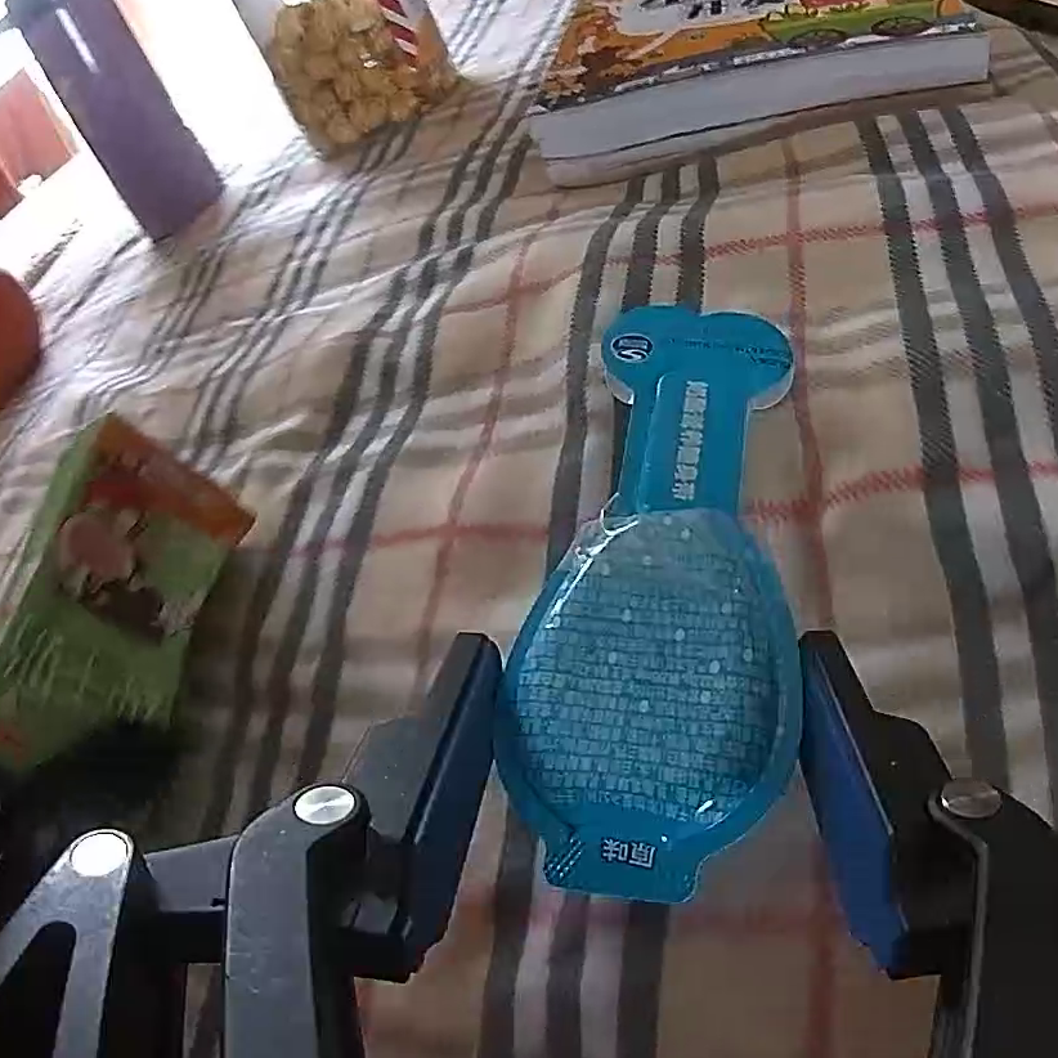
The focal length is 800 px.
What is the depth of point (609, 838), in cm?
9.6
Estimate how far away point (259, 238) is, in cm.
33.8
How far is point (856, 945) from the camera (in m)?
0.096
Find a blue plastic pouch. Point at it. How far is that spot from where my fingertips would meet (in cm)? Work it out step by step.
Where the fingertips would meet: pixel (644, 667), depth ≈ 12.9 cm
Blue plastic pouch: pixel (646, 742), depth ≈ 10.1 cm
Ahead = object depth - fingertip depth = 10.1 - 12.9 = -2.8 cm
Right of the fingertips ≈ 0.0 cm
Down from the fingertips ≈ 0.3 cm
Total distance = √(ahead² + right² + down²) = √((-2.8)² + 0.0² + 0.3²) = 2.8 cm
